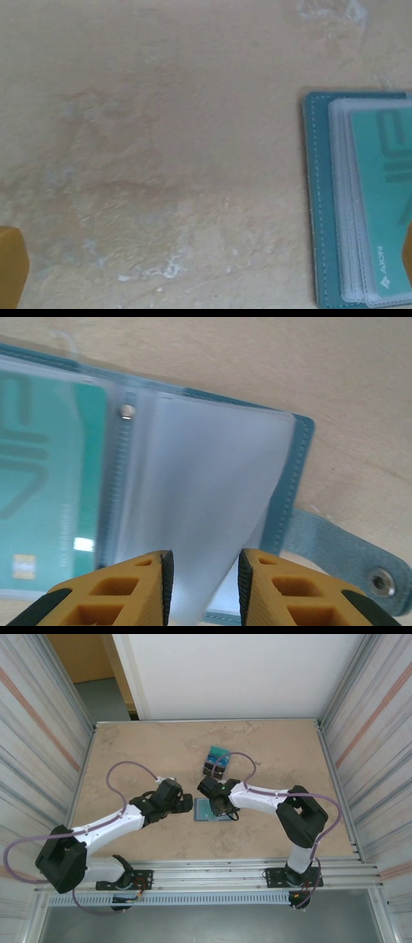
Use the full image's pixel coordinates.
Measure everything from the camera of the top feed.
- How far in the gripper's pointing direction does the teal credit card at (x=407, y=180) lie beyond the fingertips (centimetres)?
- 8.0 cm
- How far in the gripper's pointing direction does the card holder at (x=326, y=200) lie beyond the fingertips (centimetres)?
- 7.3 cm
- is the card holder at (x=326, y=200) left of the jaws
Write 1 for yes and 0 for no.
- 0
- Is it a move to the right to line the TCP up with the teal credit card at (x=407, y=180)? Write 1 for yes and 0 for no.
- 1
